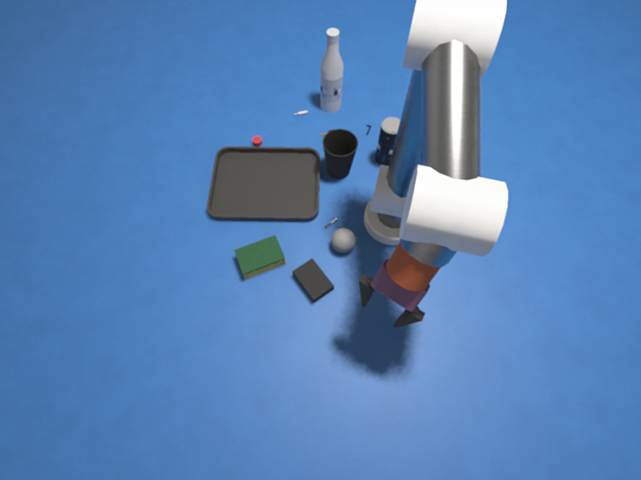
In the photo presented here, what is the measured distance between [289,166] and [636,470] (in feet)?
3.163

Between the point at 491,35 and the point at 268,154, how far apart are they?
0.661 meters

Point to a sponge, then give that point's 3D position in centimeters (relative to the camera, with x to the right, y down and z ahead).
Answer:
[260,257], at (-13.7, 3.9, 87.9)

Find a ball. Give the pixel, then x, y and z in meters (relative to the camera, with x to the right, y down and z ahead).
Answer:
(343, 240), at (0.051, 0.001, 0.878)

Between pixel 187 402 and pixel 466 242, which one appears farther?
pixel 187 402

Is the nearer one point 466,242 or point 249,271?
point 466,242

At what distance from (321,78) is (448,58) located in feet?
1.903

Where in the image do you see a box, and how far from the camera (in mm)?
[312,280], 866 mm

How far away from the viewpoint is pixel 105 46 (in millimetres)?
1253

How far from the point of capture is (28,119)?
43.76 inches

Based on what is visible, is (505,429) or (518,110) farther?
(518,110)

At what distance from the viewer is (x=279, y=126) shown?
110.0 cm

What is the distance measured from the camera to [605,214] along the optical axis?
3.183 feet

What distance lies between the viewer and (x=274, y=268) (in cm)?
90.2

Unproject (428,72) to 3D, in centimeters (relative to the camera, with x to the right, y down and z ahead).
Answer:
(14.6, -22.7, 52.8)

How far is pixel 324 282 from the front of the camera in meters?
0.863

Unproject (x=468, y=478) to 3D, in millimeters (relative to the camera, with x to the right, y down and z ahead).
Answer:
(272, 440, 717)

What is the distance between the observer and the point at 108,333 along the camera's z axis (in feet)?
2.746

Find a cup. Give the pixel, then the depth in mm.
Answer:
(340, 146), 997 mm

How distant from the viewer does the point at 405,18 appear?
4.322 feet

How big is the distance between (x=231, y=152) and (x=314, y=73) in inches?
15.06
